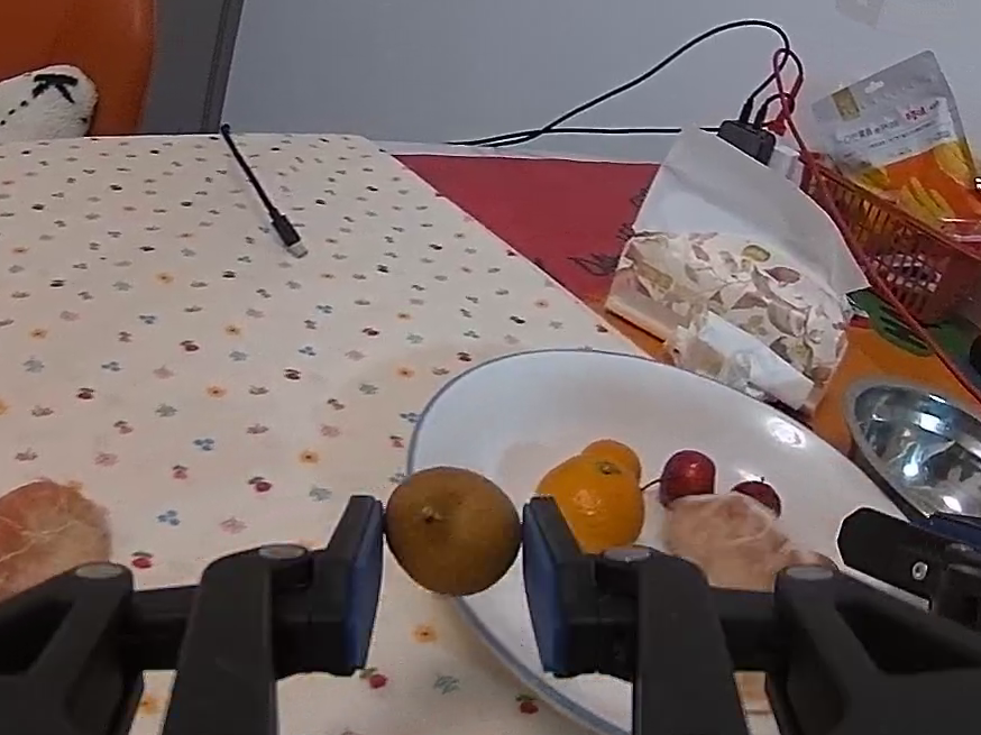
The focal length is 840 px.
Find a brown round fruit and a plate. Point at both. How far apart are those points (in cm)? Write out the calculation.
Brown round fruit: at (451, 523), depth ≈ 14.8 cm
Plate: at (507, 417), depth ≈ 31.4 cm
Offset across the image ≈ 2.0 cm
Depth offset = 31.4 - 14.8 = 16.6 cm
Total distance = sqrt(offset across the image^2 + depth offset^2) = sqrt(2.0^2 + 16.6^2) = 16.7 cm
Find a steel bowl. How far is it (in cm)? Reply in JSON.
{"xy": [931, 452], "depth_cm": 37.8}
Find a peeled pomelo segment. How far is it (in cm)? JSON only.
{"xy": [39, 529], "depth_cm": 21.2}
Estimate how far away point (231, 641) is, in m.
0.08
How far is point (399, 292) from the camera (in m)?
0.44
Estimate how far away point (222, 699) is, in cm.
6.9
